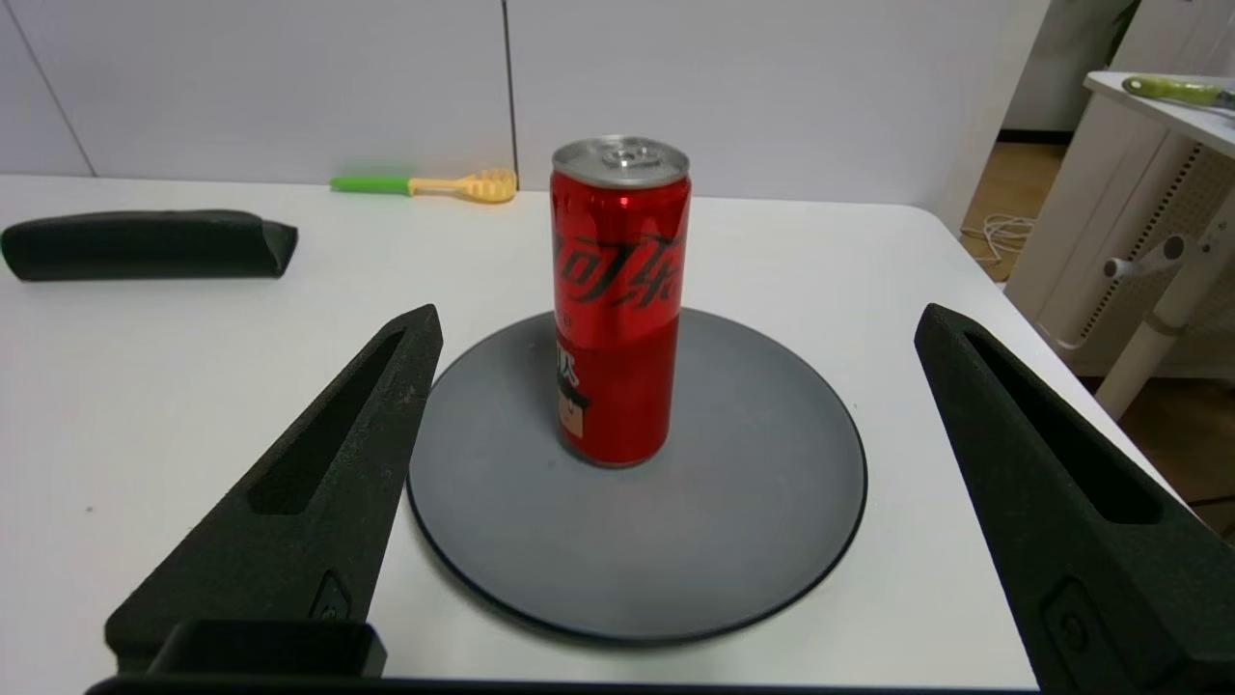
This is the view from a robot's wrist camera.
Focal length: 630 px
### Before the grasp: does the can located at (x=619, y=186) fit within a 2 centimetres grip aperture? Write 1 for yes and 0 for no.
0

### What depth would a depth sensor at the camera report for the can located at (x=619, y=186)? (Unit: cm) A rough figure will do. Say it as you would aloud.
twenty-two centimetres

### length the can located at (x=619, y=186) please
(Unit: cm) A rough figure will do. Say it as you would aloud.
fifteen centimetres

